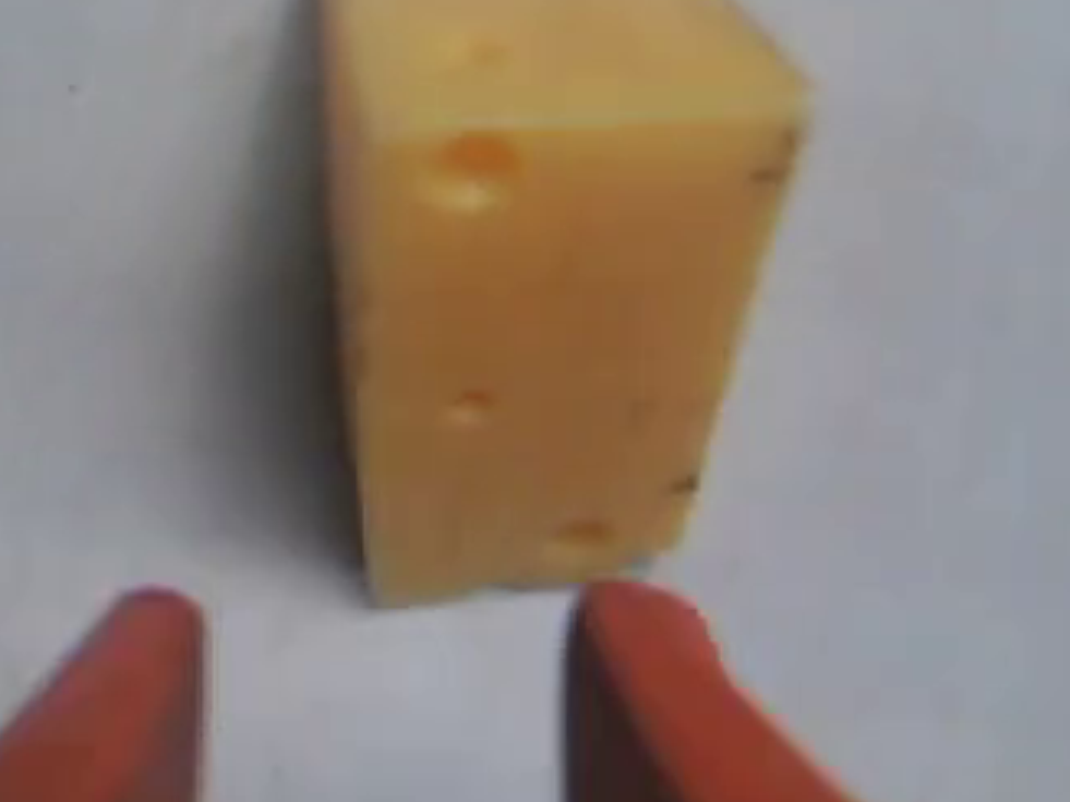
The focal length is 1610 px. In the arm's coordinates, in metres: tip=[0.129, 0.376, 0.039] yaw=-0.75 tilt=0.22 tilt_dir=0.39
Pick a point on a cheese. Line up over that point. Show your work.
Cheese: at (564, 132)
Where the gripper would land: (361, 563)
Error right in the image ~ 0.011 m
Error up in the image ~ 0.043 m
Image right, in the arm's axes = (cos(yaw), sin(yaw)) = (cos(-0.75), sin(-0.75)) = (0.732, -0.682)
Image up, in the arm's axes = (-sin(yaw), cos(yaw)) = (0.682, 0.732)
Move = error right * image right + error up * image up = 0.011 * (0.732, -0.682) + 0.043 * (0.682, 0.732) = (0.037, 0.024) m
New position = tip + move = (0.129, 0.376) + (0.037, 0.024) = (0.166, 0.400) m
Length of the move = sqrt(0.037**2 + 0.024**2) = 0.044 m
Lined up before moving (within 0.02 m)? 0.044 >= 0.02, so no
